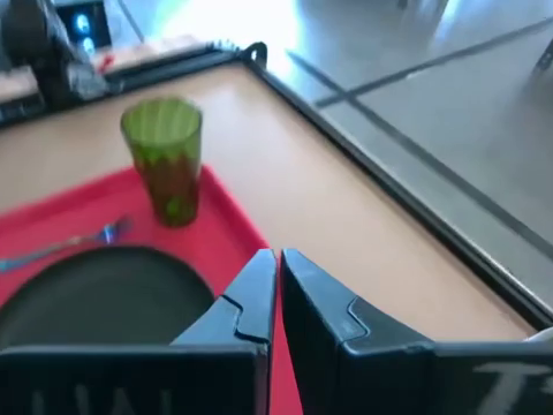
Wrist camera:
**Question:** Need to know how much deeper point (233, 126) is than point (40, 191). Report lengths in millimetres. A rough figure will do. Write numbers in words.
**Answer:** One hundred thirty-eight millimetres.

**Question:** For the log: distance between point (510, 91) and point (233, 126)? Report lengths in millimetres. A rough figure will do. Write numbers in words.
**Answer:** Two thousand eight hundred thirty-seven millimetres.

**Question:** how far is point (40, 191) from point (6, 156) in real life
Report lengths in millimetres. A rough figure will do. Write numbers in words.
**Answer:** One hundred twenty-two millimetres.

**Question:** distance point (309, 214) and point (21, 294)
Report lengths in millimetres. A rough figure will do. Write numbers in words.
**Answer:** Three hundred eighty-three millimetres.

